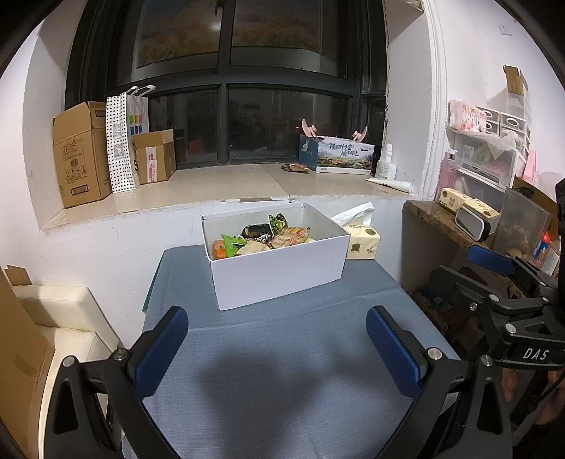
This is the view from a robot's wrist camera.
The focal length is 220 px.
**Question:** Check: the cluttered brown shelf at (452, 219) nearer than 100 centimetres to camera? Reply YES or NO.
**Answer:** YES

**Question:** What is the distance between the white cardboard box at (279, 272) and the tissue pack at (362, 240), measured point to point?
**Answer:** 25.7 centimetres

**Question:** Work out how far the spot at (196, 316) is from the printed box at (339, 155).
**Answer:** 86.2 centimetres

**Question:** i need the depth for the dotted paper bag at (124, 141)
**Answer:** 60.0 centimetres

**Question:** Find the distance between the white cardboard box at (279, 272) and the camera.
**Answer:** 41.0 centimetres

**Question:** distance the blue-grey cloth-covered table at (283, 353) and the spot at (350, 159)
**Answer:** 88.5 centimetres

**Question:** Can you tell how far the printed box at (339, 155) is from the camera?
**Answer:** 89.6 centimetres

